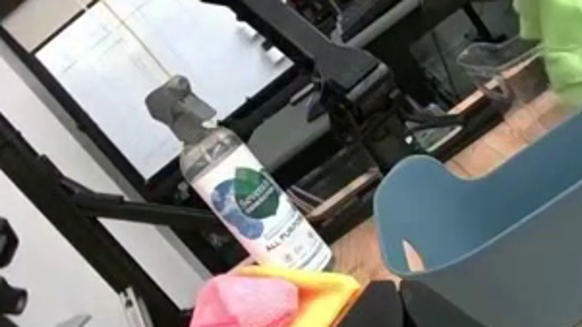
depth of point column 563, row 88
Looks like 58.5 cm.
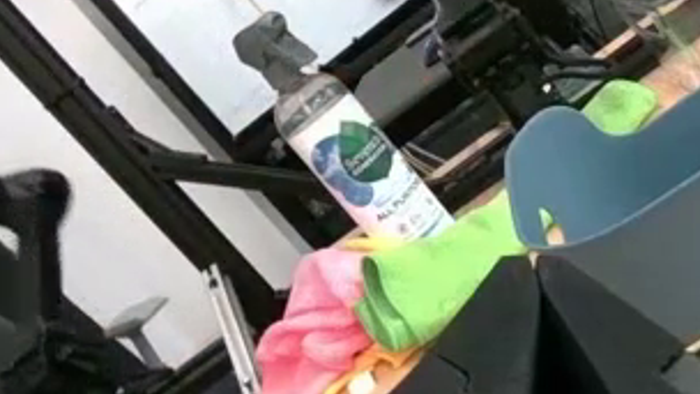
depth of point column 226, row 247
Looks like 83.1 cm.
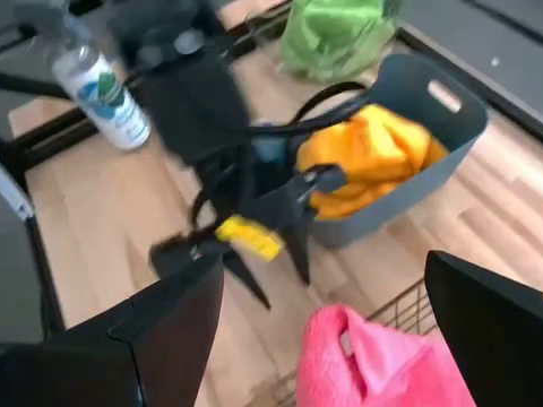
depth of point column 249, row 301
Looks like 49.9 cm.
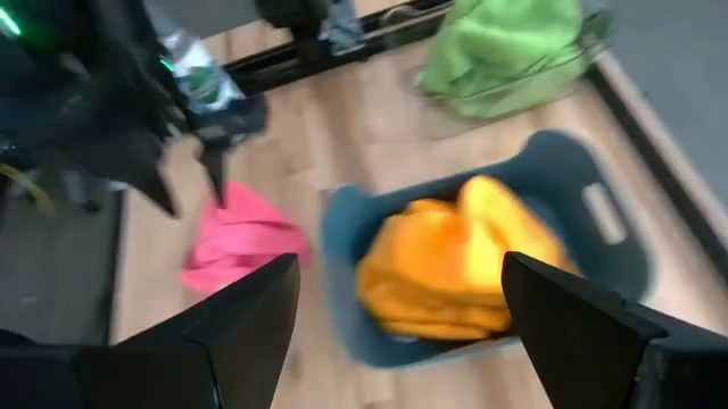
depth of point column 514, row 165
Looks like 40.2 cm.
